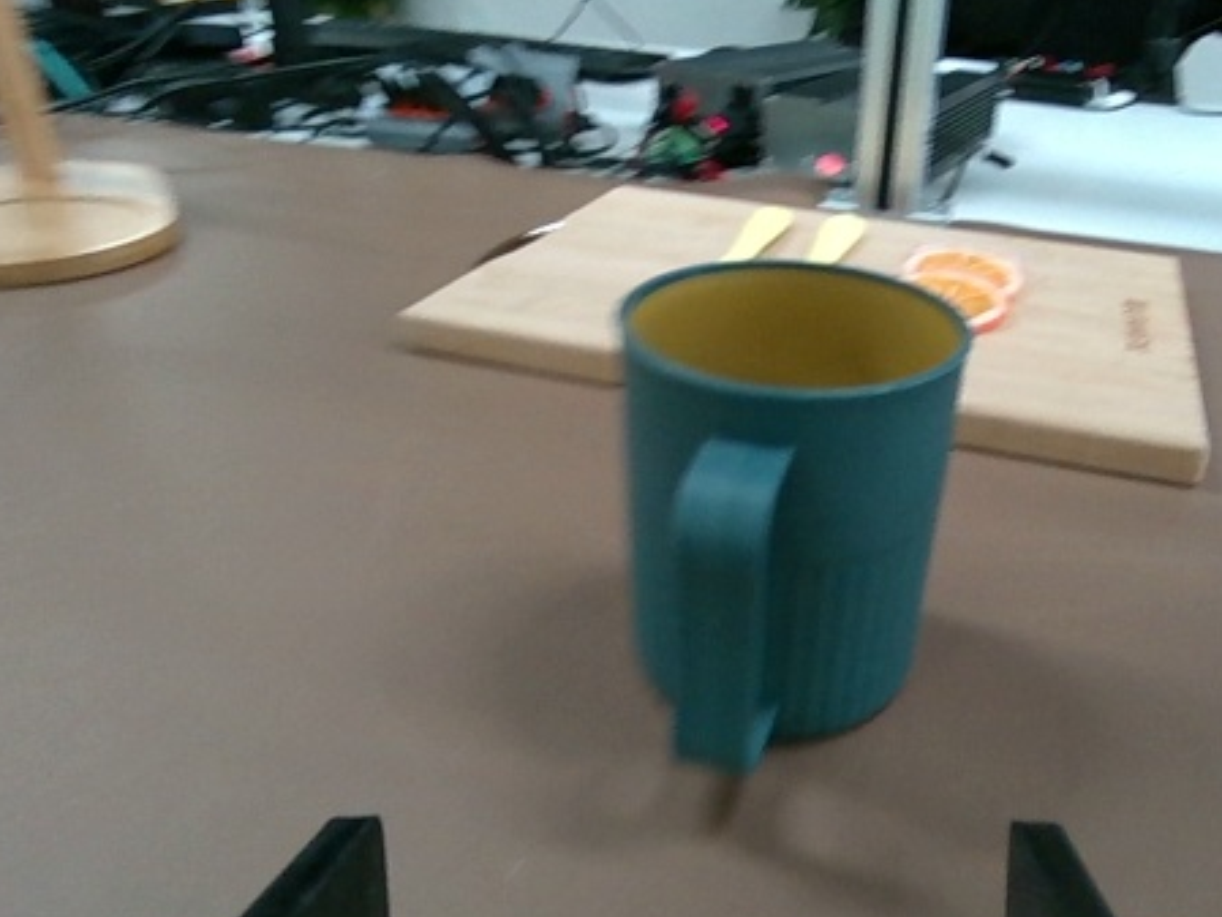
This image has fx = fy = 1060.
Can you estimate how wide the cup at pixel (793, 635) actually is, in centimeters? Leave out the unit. 7.0
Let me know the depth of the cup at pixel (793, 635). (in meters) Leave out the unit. 0.235
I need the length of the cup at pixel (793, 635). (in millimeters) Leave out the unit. 118
